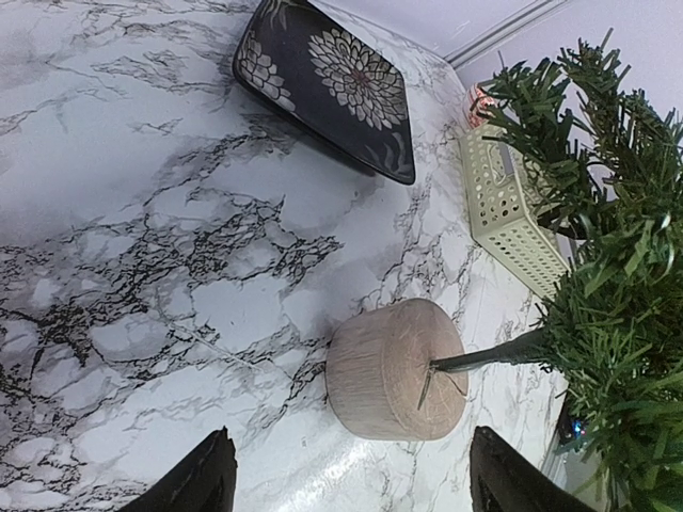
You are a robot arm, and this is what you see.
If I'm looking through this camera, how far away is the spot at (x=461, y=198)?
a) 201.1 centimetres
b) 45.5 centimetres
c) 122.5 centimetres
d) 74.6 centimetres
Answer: b
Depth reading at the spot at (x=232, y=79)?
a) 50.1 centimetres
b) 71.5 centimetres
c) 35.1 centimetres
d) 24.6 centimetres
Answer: d
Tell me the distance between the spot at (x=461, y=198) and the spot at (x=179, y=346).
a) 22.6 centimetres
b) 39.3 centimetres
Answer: b
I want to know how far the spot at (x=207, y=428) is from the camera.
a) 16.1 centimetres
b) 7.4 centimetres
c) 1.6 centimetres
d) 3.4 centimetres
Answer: a
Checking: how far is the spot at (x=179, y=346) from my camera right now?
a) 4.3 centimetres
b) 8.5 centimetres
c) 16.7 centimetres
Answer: c
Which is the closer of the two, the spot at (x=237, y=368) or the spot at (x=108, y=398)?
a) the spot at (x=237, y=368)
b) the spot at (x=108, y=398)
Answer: b
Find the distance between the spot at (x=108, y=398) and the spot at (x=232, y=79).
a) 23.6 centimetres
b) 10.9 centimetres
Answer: a
